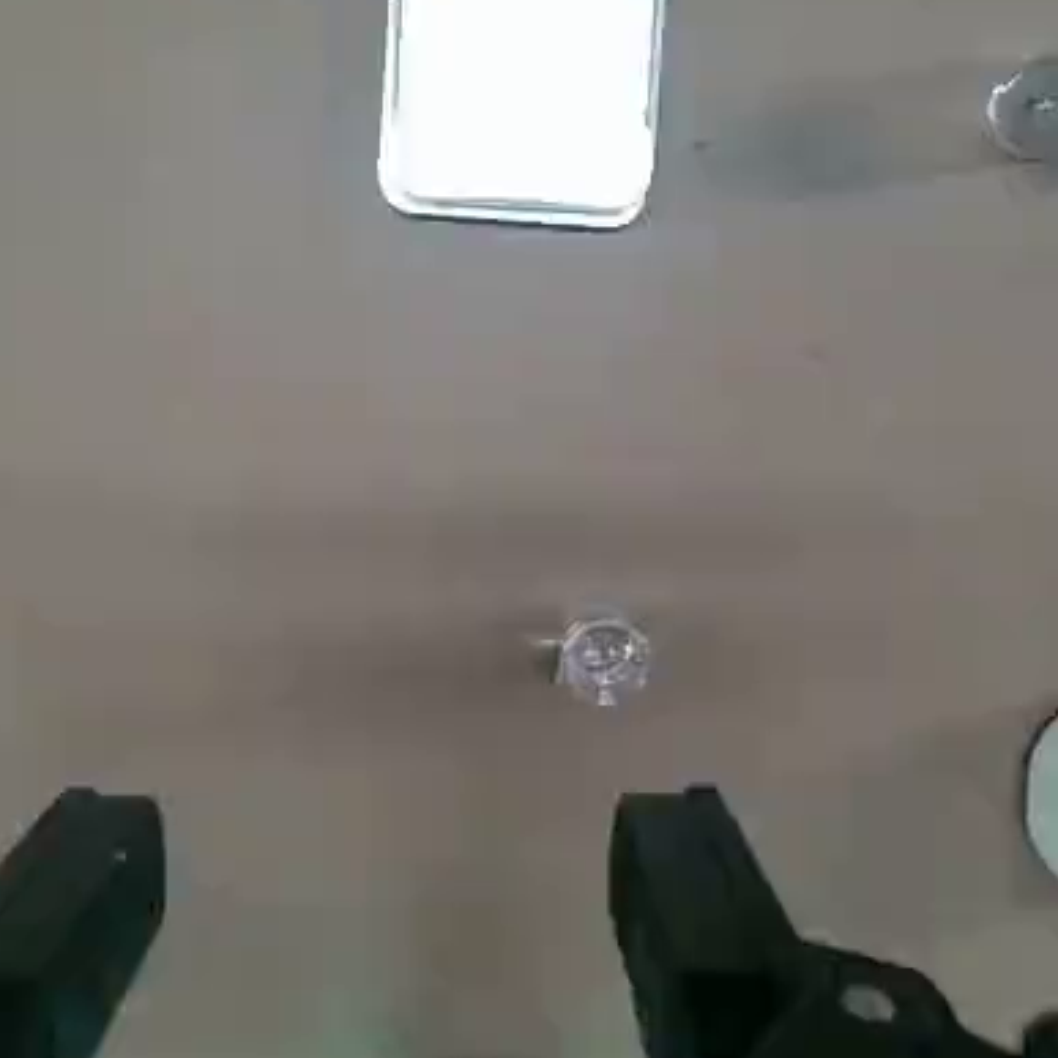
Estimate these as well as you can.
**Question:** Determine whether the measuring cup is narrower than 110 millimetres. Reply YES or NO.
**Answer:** YES.

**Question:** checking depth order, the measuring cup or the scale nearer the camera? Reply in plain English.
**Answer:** The scale, by the look of it.

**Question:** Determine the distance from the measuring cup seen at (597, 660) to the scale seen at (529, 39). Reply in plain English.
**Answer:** It's about 362 millimetres.

